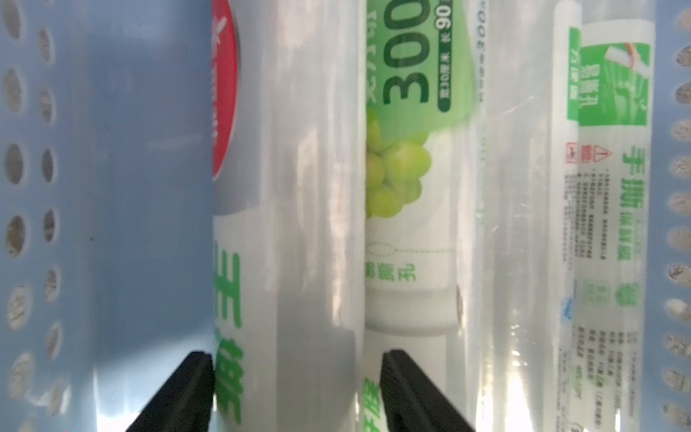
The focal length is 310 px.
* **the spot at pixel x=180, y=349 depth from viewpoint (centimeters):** 11.0
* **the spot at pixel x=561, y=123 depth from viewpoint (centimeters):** 12.2
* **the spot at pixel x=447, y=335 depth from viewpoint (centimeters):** 10.3
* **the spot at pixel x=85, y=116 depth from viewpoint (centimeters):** 8.8
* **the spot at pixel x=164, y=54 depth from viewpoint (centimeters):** 9.7
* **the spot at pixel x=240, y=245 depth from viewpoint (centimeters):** 7.5
